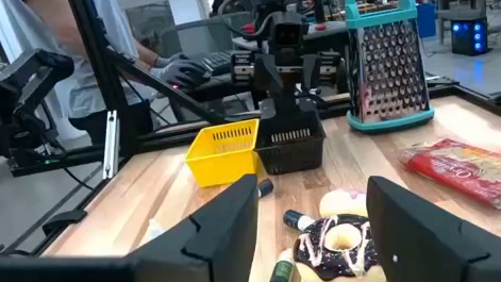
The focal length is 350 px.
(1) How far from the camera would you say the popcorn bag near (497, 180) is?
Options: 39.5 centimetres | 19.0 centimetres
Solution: 39.5 centimetres
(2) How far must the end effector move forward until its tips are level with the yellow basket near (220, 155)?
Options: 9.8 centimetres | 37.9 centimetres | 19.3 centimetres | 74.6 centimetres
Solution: 37.9 centimetres
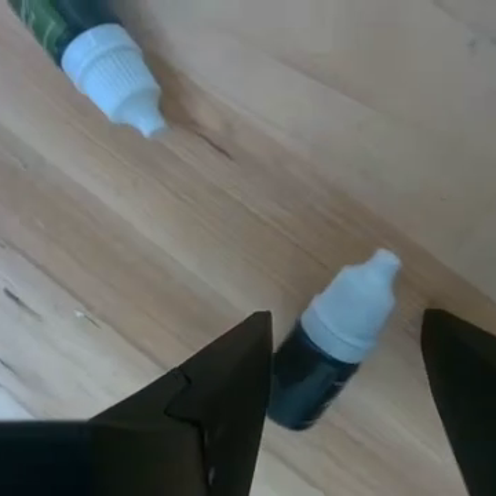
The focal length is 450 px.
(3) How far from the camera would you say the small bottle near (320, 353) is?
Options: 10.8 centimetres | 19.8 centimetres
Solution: 10.8 centimetres
